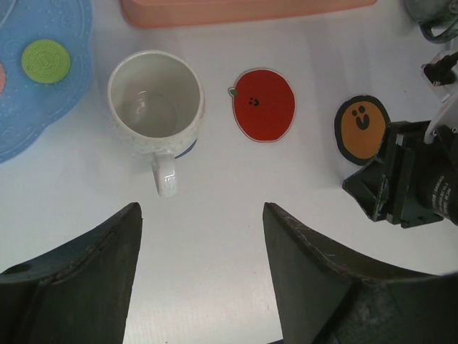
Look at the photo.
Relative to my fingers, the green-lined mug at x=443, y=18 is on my right.
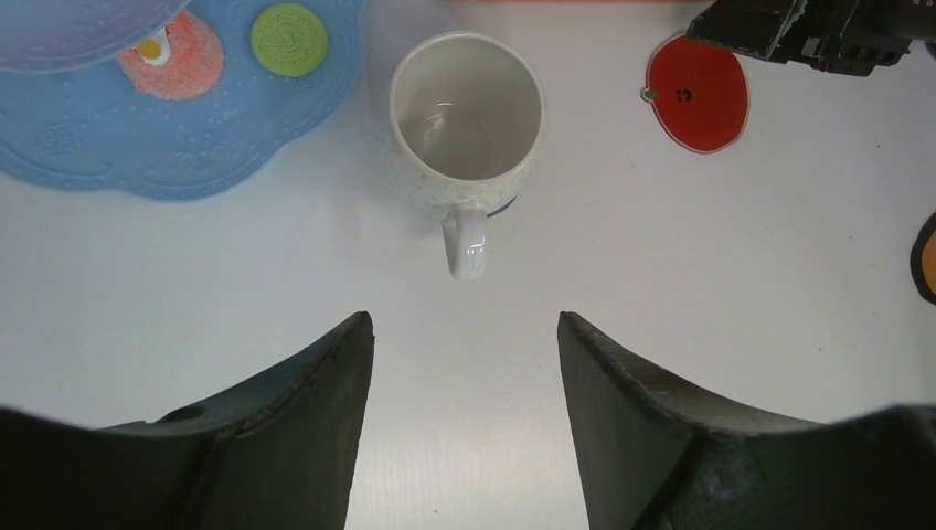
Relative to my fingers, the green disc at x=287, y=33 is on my left.
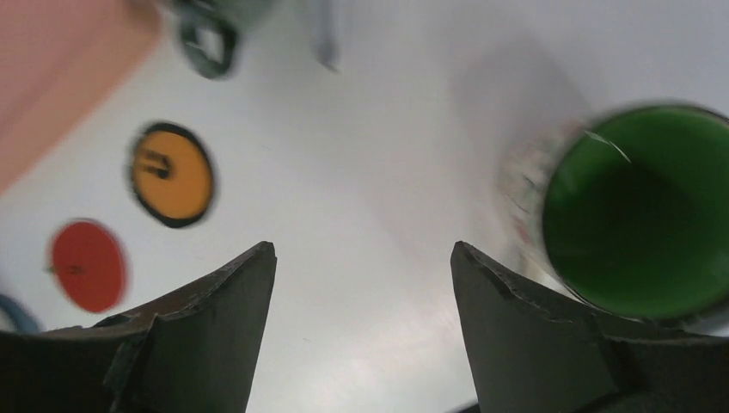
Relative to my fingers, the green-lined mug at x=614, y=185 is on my right.
